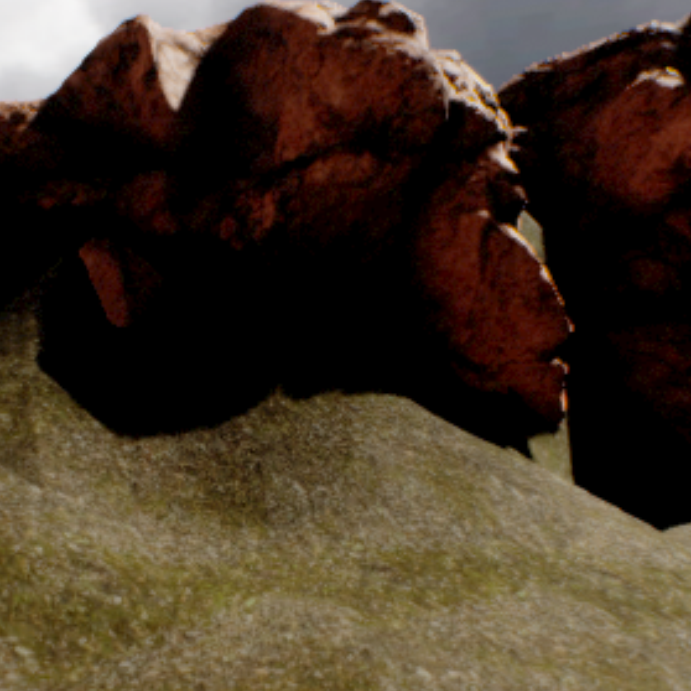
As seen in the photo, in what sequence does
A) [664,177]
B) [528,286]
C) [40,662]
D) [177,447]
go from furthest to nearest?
[664,177] → [528,286] → [177,447] → [40,662]

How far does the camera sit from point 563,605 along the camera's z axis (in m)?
8.41

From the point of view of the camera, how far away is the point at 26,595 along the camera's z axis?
6633mm

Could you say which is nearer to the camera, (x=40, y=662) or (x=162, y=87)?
(x=40, y=662)

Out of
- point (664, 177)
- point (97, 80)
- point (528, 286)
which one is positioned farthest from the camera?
point (664, 177)

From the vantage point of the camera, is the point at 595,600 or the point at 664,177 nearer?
the point at 595,600

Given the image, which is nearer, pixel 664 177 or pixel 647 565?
pixel 647 565

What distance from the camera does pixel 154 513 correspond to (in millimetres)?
8577

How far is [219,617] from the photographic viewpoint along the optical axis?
6.98 meters

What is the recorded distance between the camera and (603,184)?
18.9 meters

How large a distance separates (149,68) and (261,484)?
7.12 metres

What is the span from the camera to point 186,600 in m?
7.19

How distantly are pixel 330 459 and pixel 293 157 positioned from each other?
466 cm

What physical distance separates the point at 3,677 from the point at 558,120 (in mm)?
17851

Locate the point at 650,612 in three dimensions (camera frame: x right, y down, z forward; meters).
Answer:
(3.40, 3.05, 8.98)

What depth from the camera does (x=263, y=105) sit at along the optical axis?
42.9 ft

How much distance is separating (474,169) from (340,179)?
6.87ft

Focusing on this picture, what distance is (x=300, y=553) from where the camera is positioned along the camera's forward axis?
841 cm

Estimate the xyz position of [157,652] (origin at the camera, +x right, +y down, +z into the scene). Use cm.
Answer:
(-165, 270, 648)

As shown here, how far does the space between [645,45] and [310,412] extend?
13.8 meters

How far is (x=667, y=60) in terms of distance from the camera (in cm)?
1960

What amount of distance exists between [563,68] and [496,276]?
1030cm

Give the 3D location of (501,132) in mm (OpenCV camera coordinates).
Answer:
(2253, -3043, 13234)
